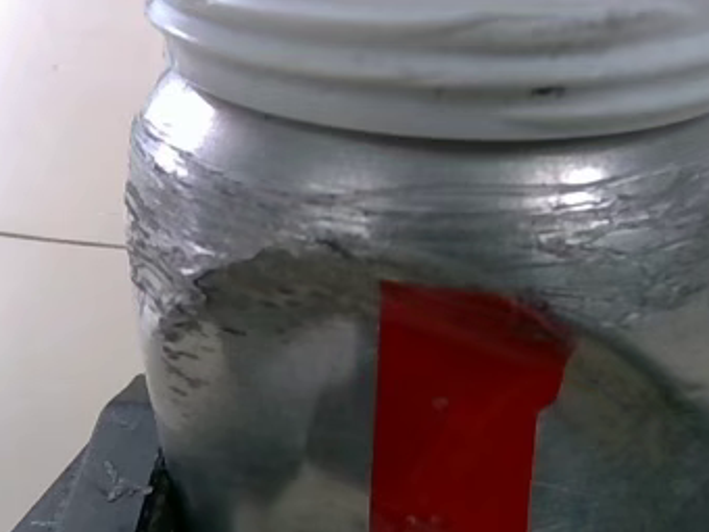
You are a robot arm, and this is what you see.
sensor-to-jar at 457,437 distance (m): 0.056
sensor-to-pixel 689,493 distance (m): 0.060
sensor-to-pixel 701,462 distance (m): 0.060
sensor-to-pixel 219,418 distance (m): 0.060
sensor-to-pixel 701,303 distance (m): 0.058
sensor-to-pixel 167,334 distance (m): 0.061
viewer distance to pixel 144,226 (m): 0.063
